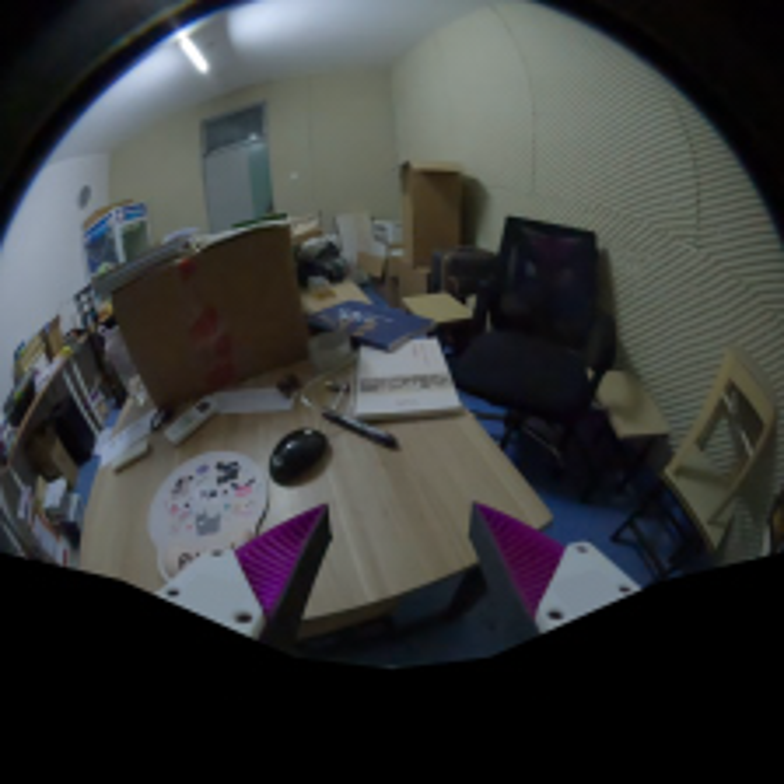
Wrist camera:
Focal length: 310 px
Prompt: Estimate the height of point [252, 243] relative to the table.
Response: 28.7 cm

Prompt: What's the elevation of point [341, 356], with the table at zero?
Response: 2.1 cm

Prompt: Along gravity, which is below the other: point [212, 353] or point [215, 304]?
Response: point [212, 353]

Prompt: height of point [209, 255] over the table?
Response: 29.1 cm

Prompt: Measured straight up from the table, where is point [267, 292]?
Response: 17.6 cm

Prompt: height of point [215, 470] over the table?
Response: 0.0 cm

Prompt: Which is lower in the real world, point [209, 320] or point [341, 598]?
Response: point [341, 598]

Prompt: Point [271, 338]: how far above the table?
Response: 7.4 cm

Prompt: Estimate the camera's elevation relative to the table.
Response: 34.3 cm

